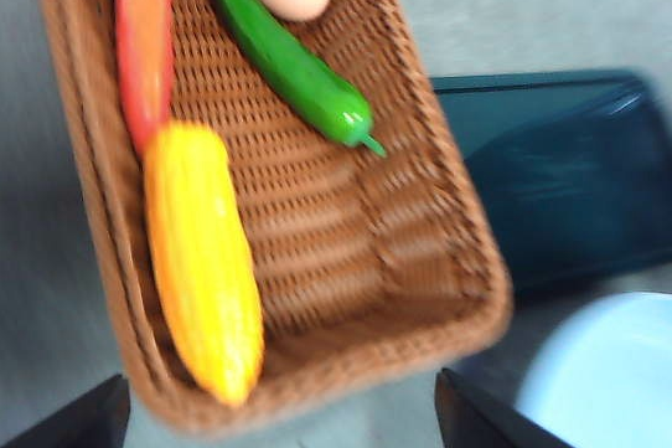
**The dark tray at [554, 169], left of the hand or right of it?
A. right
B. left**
A.

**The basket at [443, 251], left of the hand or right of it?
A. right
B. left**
A.

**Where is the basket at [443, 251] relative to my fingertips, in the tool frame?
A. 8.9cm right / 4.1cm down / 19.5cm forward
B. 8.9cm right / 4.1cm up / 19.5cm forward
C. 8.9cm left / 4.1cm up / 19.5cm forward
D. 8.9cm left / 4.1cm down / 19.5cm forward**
A.

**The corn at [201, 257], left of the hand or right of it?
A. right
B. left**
B.

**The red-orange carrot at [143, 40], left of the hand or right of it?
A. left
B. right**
A.

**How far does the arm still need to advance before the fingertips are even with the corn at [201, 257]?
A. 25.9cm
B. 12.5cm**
B.

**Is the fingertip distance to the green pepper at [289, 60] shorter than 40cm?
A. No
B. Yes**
B.

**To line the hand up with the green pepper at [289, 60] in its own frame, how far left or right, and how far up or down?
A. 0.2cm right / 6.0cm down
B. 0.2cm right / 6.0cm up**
B.

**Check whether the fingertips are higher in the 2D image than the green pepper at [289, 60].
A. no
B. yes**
A.

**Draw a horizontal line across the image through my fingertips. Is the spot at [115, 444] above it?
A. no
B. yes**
A.

